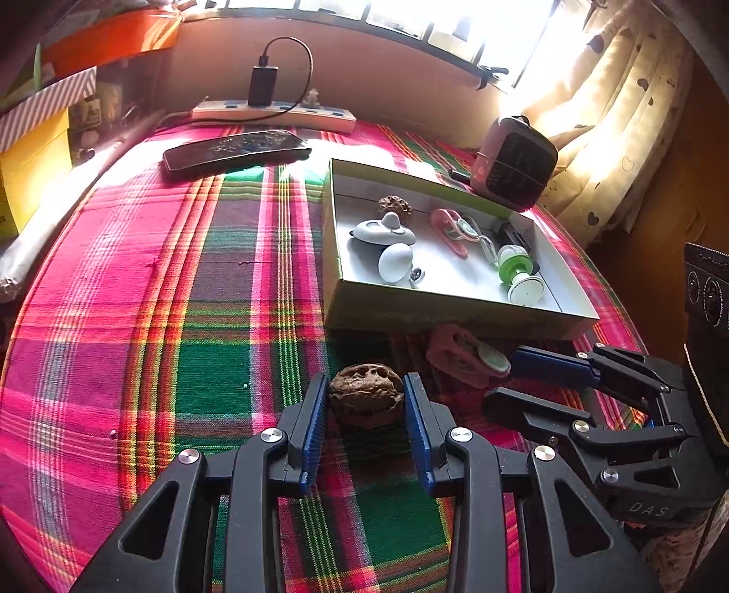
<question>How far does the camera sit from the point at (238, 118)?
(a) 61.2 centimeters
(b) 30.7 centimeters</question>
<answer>b</answer>
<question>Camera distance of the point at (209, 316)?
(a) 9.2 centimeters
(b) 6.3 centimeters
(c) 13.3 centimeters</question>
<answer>c</answer>
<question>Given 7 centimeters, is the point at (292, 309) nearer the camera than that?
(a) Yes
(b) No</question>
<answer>b</answer>
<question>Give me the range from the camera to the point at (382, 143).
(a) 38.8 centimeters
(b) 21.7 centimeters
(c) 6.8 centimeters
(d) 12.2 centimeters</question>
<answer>a</answer>
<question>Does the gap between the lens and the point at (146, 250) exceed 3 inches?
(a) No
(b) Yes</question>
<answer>b</answer>
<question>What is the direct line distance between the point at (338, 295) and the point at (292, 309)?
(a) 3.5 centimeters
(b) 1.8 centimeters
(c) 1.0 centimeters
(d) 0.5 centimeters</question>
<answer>a</answer>
